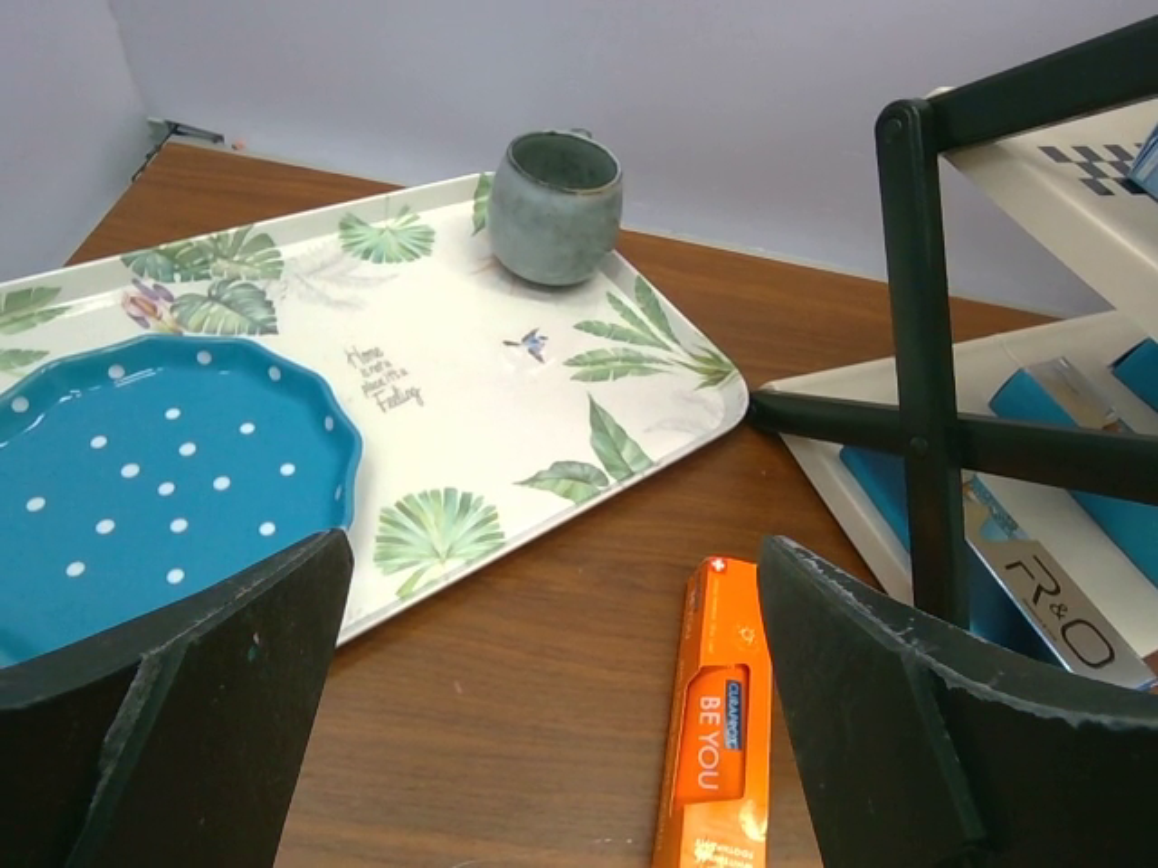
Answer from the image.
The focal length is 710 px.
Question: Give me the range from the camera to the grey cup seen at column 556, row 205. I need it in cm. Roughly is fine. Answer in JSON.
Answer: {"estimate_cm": 46}

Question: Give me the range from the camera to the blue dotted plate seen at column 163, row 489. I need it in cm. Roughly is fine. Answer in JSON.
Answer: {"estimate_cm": 35}

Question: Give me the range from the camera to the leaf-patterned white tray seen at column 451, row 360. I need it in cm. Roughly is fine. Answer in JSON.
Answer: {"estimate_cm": 46}

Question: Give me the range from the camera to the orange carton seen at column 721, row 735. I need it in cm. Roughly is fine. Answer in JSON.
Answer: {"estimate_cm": 32}

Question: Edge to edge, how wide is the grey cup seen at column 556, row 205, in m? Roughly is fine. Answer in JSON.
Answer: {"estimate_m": 0.09}

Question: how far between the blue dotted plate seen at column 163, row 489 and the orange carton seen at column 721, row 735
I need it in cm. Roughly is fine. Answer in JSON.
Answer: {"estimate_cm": 30}

